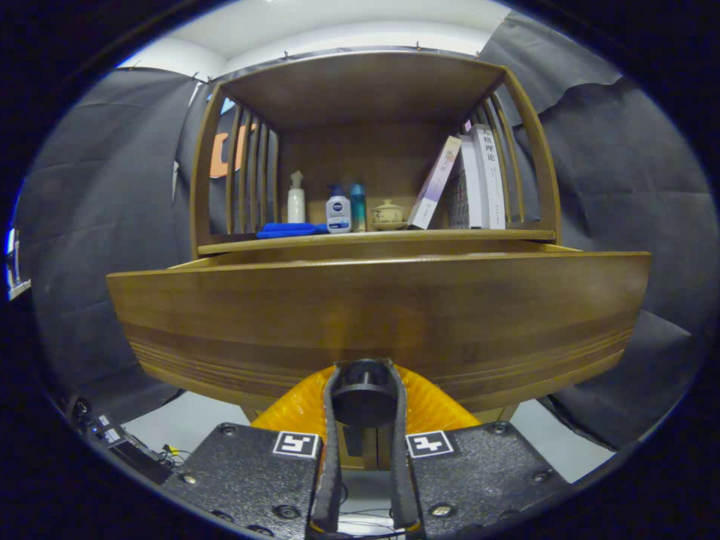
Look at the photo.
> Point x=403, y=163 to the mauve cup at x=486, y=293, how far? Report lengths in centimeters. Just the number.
not in this picture
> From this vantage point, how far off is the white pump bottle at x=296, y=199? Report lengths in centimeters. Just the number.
57.3
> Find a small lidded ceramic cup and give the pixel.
x=388, y=215
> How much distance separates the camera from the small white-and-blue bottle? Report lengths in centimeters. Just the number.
57.6
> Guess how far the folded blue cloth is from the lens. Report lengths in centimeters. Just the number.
49.2
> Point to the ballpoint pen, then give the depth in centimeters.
ballpoint pen not found
